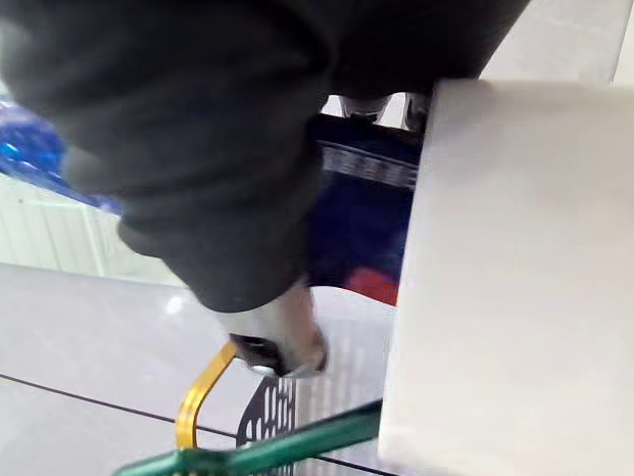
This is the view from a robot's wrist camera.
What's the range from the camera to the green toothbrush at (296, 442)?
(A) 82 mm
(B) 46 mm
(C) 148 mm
(A) 82 mm
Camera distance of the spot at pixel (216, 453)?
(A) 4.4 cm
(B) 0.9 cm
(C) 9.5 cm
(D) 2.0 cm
(C) 9.5 cm
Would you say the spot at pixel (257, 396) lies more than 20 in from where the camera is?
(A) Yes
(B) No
(B) No
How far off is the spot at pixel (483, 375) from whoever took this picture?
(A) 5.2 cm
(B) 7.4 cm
(A) 5.2 cm
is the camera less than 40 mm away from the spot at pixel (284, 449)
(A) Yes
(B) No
(B) No
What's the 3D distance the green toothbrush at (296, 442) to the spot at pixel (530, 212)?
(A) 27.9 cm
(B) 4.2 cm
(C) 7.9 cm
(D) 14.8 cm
(C) 7.9 cm
